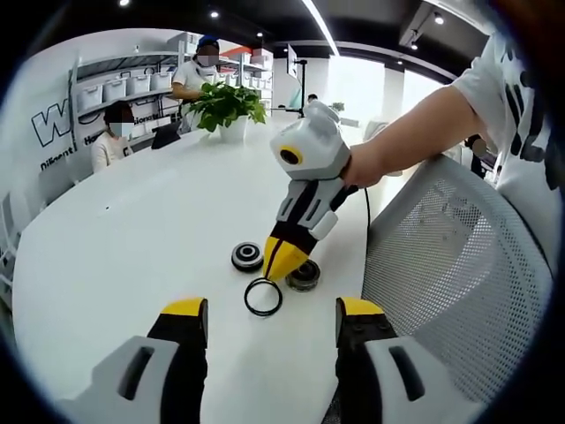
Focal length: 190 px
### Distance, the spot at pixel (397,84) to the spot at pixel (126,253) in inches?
roughly 223.7 inches

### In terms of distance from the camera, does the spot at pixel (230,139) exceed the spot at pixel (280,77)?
no

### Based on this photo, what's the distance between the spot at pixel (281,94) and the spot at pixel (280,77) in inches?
roughly 20.6 inches

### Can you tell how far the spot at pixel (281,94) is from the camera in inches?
roughly 161.3 inches

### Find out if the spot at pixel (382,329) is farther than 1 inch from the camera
yes

